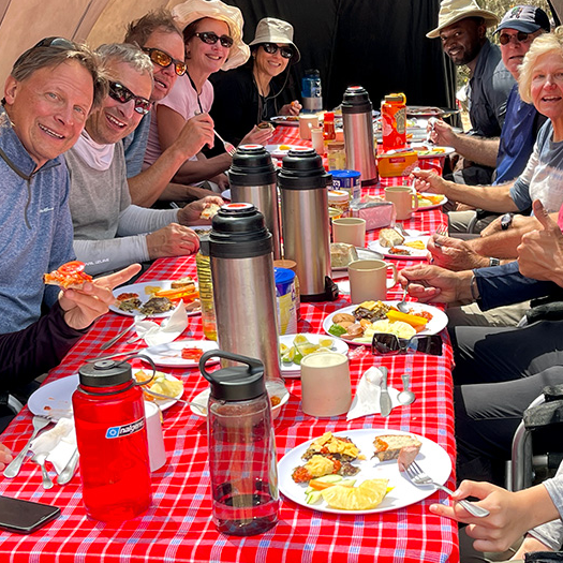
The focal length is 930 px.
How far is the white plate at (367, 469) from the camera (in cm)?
192.0
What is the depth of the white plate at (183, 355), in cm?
258.8
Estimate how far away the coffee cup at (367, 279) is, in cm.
300.8
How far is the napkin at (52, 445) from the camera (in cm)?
201.2
